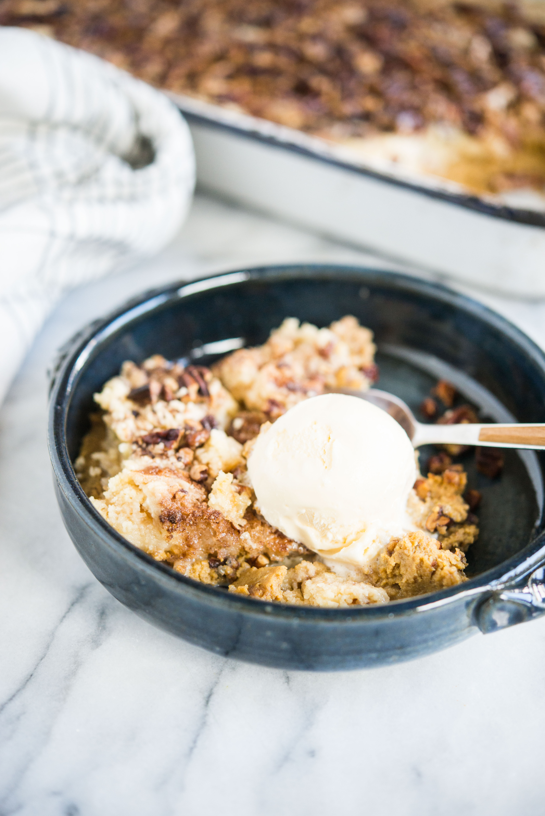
<question>distance from camera to the scoop of vanilla ice cream seen at (334,477) in cm? Tell me briefly.</question>
<answer>Looks like 29.8 centimeters.</answer>
<question>Would the scoop of vanilla ice cream seen at (334,477) go between two walls 2 centimeters apart? Answer yes or no.</question>
<answer>no</answer>
